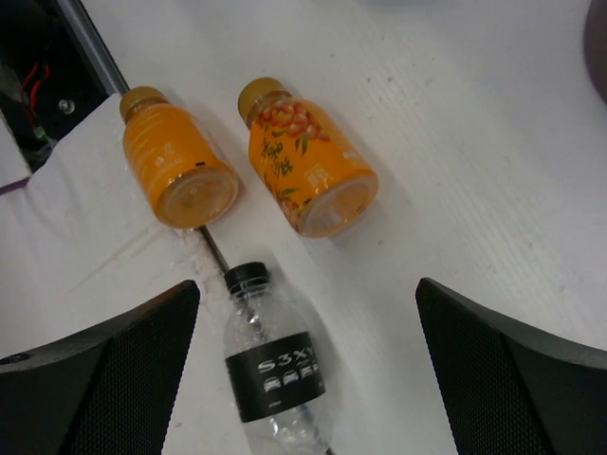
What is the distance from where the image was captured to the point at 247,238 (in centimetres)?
30.2

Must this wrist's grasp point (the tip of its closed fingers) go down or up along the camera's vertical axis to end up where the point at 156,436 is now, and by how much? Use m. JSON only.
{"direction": "down", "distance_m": 0.041}

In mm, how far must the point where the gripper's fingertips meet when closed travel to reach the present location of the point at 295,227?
82

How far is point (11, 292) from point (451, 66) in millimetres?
442

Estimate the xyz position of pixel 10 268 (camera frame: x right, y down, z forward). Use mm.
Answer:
(-295, 35, 362)

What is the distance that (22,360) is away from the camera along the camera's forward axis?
0.069m

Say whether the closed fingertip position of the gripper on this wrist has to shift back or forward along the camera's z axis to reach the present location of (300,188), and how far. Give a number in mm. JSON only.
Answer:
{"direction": "forward", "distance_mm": 68}

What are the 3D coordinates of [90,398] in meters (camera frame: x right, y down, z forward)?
(-0.045, 0.034, 0.076)

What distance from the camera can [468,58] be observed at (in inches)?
10.39

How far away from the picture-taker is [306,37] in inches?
11.61

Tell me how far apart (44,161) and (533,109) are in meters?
0.425

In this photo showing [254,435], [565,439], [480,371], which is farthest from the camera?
[254,435]

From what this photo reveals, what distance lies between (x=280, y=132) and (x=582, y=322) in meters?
0.231

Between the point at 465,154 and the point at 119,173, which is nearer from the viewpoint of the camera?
the point at 465,154

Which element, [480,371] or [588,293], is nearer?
[480,371]

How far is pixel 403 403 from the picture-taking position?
26.7 cm

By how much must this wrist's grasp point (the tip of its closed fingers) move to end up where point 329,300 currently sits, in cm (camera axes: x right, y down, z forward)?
(1.5, 3.3, 13.4)

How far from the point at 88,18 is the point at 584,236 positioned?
45.4 cm

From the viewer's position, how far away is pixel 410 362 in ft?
0.875

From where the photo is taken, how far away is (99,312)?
13.16 inches

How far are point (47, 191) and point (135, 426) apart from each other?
343mm

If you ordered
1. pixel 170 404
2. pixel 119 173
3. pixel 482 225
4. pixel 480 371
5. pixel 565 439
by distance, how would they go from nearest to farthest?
pixel 565 439
pixel 480 371
pixel 170 404
pixel 482 225
pixel 119 173

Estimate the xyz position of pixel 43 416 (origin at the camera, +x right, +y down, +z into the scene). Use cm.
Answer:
(-4.5, 3.1, 6.2)

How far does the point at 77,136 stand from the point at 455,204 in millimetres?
336

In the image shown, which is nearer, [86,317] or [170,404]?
[170,404]

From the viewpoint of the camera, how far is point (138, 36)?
0.336 m

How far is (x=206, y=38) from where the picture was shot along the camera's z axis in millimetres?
318
